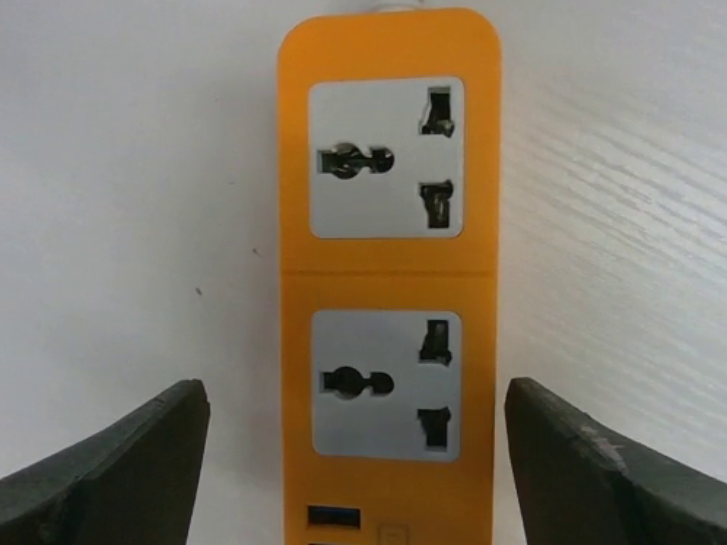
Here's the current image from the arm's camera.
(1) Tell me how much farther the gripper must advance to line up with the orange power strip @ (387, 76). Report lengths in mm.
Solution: 42 millimetres.
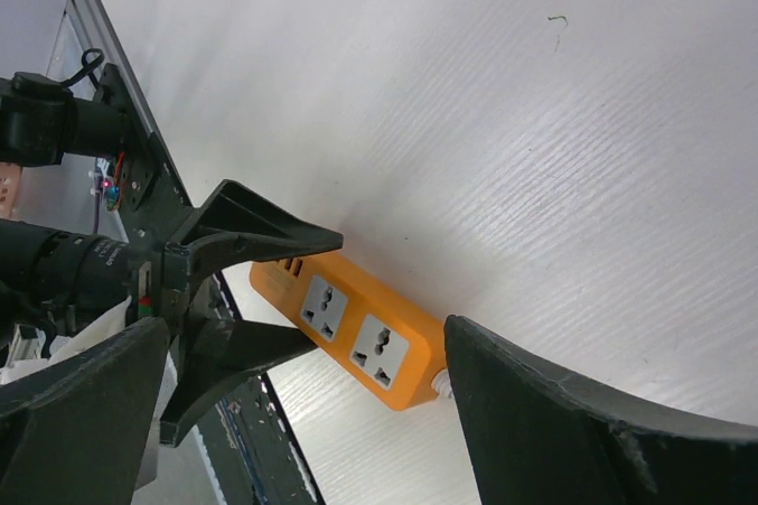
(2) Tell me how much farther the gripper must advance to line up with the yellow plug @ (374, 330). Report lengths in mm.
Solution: 69 millimetres.
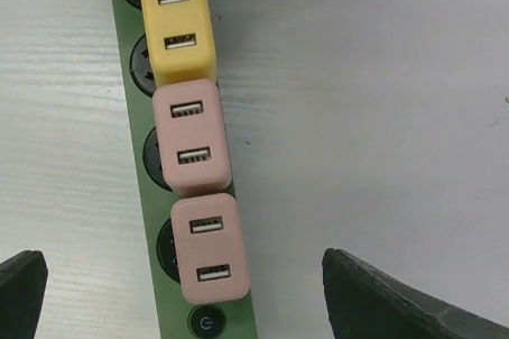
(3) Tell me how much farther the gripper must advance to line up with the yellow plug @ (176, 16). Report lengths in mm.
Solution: 92 millimetres.
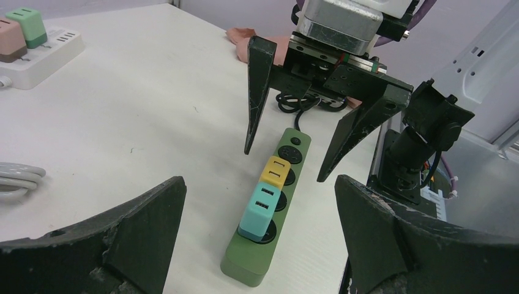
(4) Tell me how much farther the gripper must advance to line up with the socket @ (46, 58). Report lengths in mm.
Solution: 278 millimetres.
